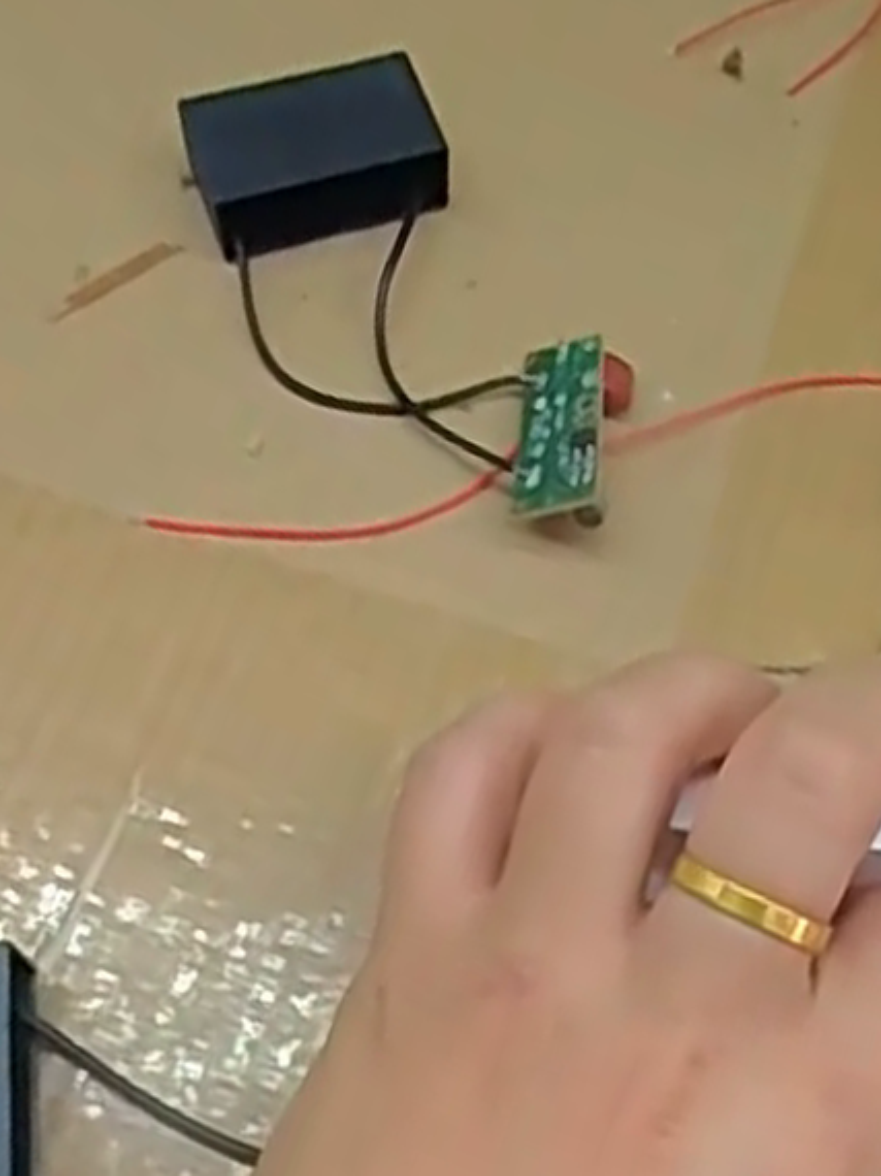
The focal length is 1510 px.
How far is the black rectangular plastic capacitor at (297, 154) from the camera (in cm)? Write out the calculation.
Edge pixels: (193, 182), (438, 121)
Physical span ≈ 5.1 cm
Apparent span = √((438 - 193)² + (182 - 121)²) = 252 px
Distance from the camera = focal length × physical span / apparent span = 1510 × 5.1 / 252 = 30.6 cm
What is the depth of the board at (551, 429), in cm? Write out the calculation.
Edge pixels: (587, 335), (583, 526)
Physical span ≈ 3.6 cm
Apparent span = √((587 - 583)² + (526 - 335)²) = 191 px
Distance from the camera = focal length × physical span / apparent span = 1510 × 3.6 / 191 = 28.5 cm
